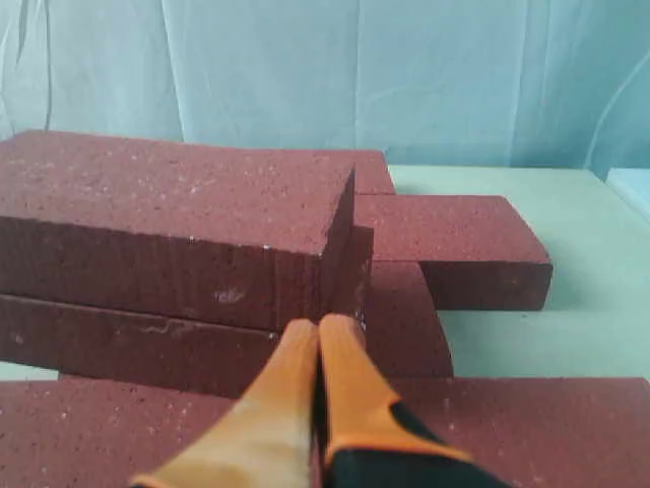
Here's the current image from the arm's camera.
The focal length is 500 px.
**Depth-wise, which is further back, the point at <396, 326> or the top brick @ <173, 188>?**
point at <396, 326>

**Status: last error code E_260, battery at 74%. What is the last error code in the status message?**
E_260

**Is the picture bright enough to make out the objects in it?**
Yes, the lighting is bright enough to see the objects clearly.

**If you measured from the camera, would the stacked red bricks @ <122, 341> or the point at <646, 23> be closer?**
stacked red bricks @ <122, 341>

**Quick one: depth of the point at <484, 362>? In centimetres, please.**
38.3

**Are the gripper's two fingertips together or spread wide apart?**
Together

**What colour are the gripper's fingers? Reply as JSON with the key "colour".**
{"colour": "orange"}

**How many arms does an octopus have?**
An octopus has eight arms.

